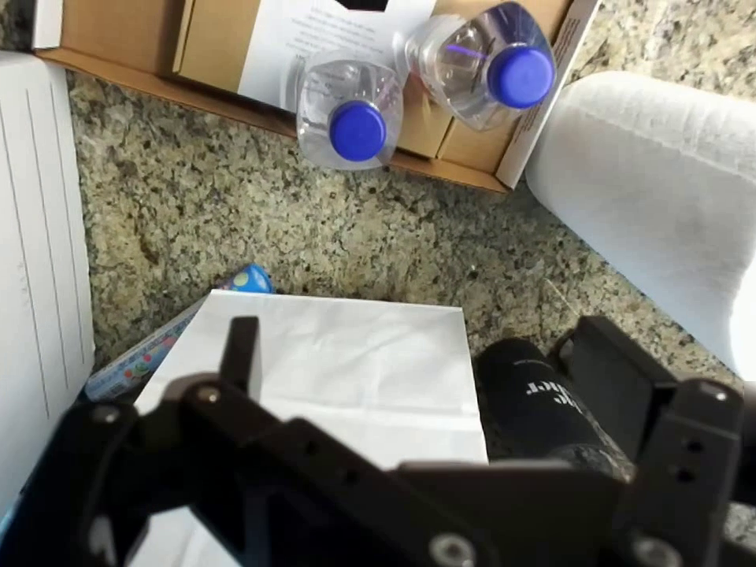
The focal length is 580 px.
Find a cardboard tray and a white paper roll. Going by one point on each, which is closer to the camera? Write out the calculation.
Cardboard tray: at (120, 72), depth: about 46.4 cm
White paper roll: at (656, 196), depth: about 33.2 cm
Compare the depths: 33.2 < 46.4
Answer: white paper roll
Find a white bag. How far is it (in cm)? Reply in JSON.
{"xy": [372, 368], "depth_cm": 43.2}
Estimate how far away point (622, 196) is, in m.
0.363
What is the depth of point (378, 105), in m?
0.332
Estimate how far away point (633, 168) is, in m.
0.356
